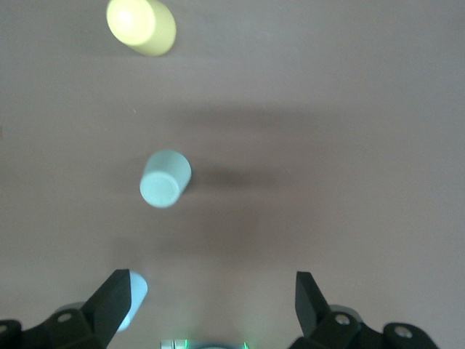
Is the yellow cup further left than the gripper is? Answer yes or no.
yes
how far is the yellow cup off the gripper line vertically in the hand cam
up by 217 mm
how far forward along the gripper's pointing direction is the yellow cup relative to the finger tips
194 mm
